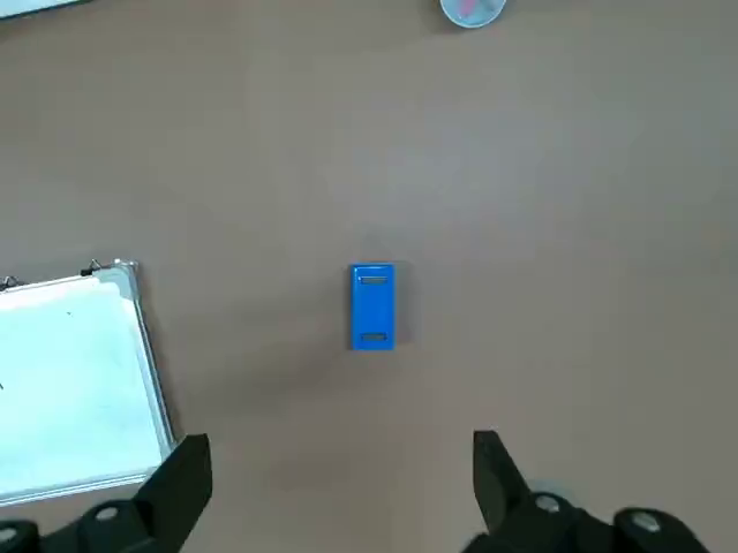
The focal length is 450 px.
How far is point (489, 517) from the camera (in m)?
0.120
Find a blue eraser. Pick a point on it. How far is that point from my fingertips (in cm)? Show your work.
Where the fingertips would meet: pixel (346, 434), depth ≈ 15.6 cm
Blue eraser: pixel (373, 279), depth ≈ 55.2 cm
Ahead = object depth - fingertip depth = 55.2 - 15.6 = 39.6 cm
Right of the fingertips ≈ 1.2 cm
Down from the fingertips ≈ -5.4 cm
Distance = √(ahead² + right² + down²) = √(39.6² + 1.2² + (-5.4)²) = 40.0 cm
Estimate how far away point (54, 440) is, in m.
0.609
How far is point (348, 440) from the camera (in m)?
0.611
